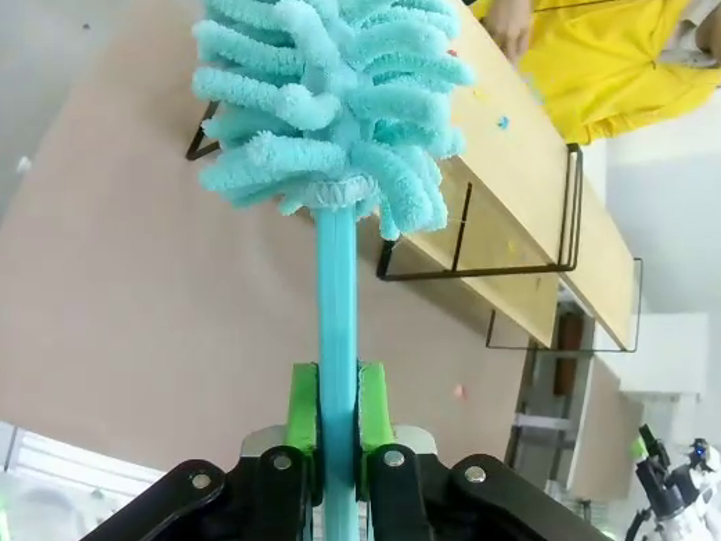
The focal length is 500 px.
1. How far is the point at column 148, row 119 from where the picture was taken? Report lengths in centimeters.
60.0 centimetres.
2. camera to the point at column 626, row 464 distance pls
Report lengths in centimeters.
244.7 centimetres.
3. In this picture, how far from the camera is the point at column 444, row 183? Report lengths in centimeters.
78.8 centimetres.
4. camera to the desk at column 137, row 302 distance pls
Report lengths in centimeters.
58.5 centimetres.
